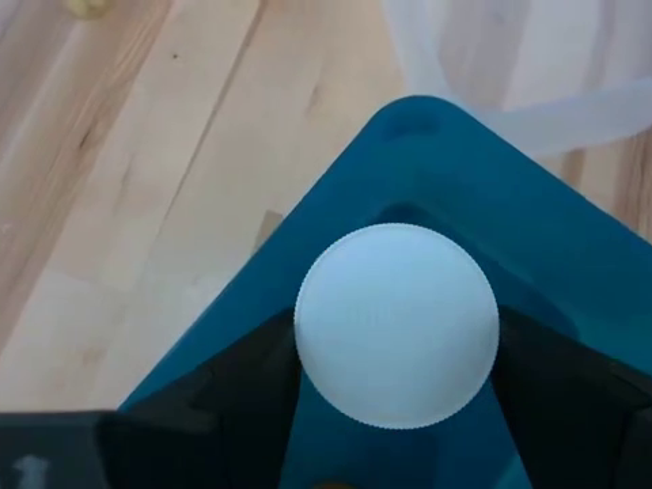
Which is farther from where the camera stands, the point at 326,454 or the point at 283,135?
the point at 283,135

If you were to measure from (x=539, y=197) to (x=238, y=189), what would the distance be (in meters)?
0.131

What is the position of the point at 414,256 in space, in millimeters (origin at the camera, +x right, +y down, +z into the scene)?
(20, 3, 96)

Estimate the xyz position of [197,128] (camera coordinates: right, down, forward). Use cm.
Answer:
(-6.2, -5.6, 21.7)

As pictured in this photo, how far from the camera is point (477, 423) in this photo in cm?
17.7

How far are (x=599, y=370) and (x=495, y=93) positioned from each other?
0.581 ft

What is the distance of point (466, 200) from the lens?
0.176 metres

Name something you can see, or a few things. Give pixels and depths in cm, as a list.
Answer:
- white-capped medicine bottle (397, 344): 9.3 cm
- teal bin (618, 294): 14.8 cm

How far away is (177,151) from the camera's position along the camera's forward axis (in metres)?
0.215

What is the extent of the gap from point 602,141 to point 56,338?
0.266 metres

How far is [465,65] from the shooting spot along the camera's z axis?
0.708 ft

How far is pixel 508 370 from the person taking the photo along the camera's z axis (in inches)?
3.46

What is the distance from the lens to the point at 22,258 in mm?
208

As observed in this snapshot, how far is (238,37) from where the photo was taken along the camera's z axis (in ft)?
0.748

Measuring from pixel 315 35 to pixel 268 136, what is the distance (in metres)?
0.060

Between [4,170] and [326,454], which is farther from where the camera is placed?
[4,170]

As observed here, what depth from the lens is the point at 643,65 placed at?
8.25 inches

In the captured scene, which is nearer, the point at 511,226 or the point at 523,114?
the point at 511,226
